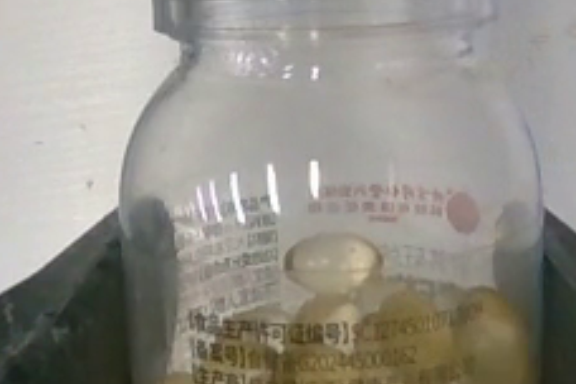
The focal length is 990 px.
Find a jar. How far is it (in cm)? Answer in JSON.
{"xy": [332, 195], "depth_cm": 10.0}
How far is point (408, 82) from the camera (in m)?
0.101
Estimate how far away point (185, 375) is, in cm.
10.5
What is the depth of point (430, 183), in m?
0.101
